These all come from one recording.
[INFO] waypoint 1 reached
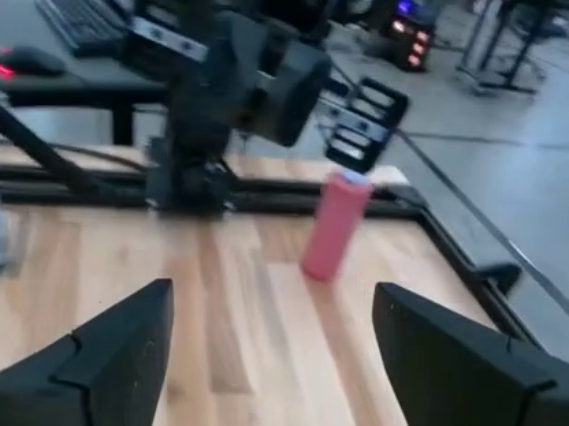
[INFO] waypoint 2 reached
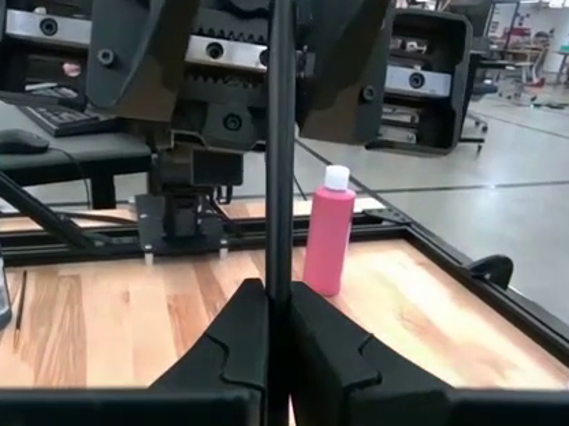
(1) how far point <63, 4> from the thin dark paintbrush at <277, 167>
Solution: 12.4 centimeters
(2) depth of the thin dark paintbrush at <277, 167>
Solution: 10.0 centimeters
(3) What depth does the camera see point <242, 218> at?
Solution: 73.0 centimeters
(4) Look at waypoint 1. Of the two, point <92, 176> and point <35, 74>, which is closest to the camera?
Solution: Point <92, 176>
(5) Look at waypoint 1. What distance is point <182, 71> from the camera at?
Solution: 27.8 centimeters
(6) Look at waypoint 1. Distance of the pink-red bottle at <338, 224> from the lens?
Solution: 52.6 centimeters
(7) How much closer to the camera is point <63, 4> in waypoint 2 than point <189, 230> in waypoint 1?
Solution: 43.3 centimeters
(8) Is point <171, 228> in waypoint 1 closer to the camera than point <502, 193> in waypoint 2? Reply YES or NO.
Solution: YES
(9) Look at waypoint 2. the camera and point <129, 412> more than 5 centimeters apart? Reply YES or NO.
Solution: NO
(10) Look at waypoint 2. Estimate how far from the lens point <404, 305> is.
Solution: 58.1 centimeters
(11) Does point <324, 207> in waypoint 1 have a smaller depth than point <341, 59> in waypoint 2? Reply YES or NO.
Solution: NO
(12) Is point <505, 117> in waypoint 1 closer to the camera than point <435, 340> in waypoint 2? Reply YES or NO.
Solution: NO
